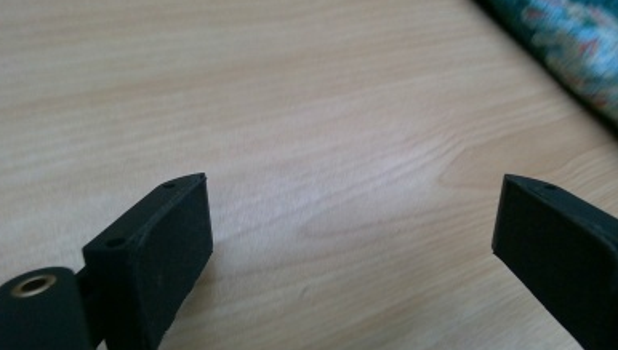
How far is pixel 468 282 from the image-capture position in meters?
0.11

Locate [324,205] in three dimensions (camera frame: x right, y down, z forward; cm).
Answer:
(0.5, 1.1, 12.1)

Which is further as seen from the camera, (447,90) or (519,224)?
(447,90)

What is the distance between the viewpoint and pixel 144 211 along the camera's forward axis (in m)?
0.07

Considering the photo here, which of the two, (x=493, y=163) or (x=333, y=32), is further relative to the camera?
(x=333, y=32)

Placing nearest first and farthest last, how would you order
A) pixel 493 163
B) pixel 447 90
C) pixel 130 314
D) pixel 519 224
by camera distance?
pixel 130 314, pixel 519 224, pixel 493 163, pixel 447 90

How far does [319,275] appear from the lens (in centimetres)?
10.8

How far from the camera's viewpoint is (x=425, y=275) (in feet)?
0.37

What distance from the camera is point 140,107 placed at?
131 millimetres

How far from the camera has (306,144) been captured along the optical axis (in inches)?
5.29

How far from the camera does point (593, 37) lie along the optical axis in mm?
183

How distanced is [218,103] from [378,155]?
0.219 ft

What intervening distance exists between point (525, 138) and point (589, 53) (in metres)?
0.07

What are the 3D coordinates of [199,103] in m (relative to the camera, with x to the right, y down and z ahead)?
(-0.043, -0.028, 0.137)

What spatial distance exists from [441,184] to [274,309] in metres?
0.08

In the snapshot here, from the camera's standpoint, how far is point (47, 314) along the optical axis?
0.173ft

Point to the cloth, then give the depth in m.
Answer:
[585, 53], 0.176 m

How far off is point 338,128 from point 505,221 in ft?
0.24
